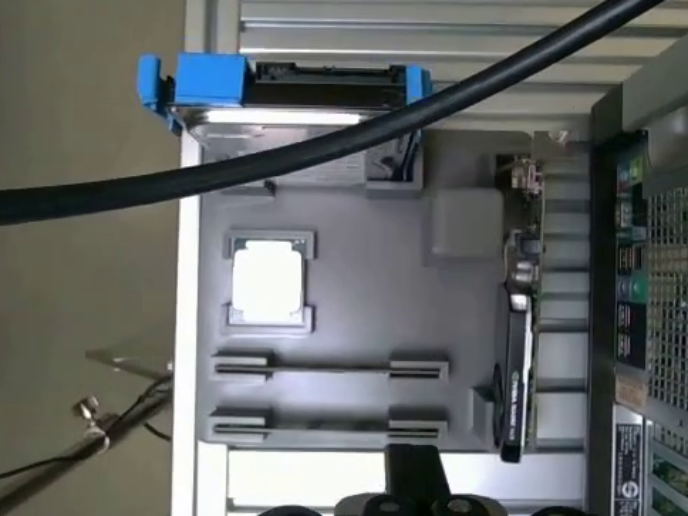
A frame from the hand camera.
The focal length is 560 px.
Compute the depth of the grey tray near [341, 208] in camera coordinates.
The depth is 14.4 in.
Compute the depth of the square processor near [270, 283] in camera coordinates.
The depth is 13.9 in.
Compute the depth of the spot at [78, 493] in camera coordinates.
The depth is 49.3 in.
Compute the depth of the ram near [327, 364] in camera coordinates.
The depth is 14.2 in.
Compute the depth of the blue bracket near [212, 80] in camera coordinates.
The depth is 8.5 in.
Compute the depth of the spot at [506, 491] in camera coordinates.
The depth is 14.2 in.
